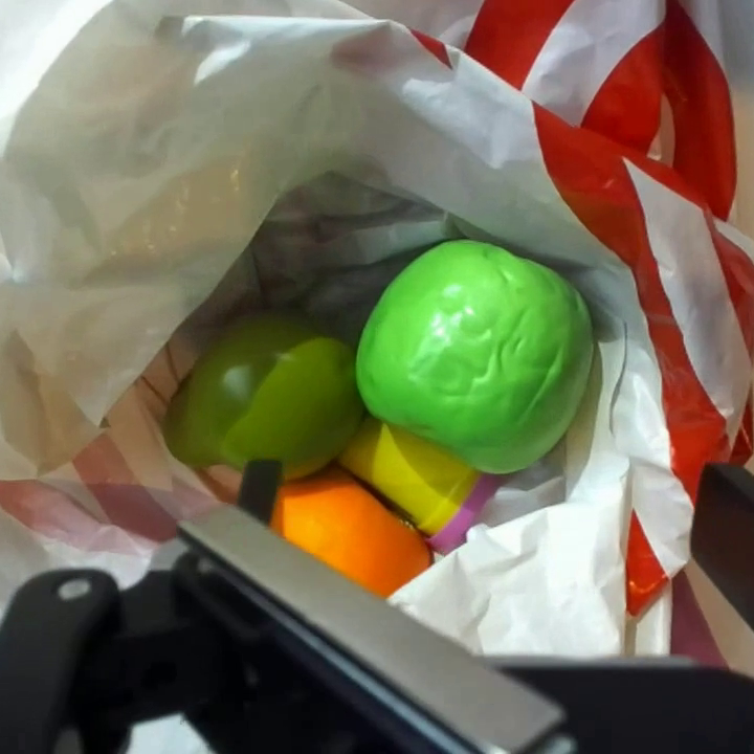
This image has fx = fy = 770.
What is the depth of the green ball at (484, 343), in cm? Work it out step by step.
Actual span ~ 6.4 cm
Edge pixels: (433, 441), (527, 261)
Span in the image = sqrt((527 - 433)**2 + (441 - 261)**2) = 203 px
Depth = focal length * actual span / span in the image = 770 * 6.4 / 203 = 24.3 cm
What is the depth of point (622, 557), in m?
0.242
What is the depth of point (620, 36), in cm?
21.7
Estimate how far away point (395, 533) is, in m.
0.299
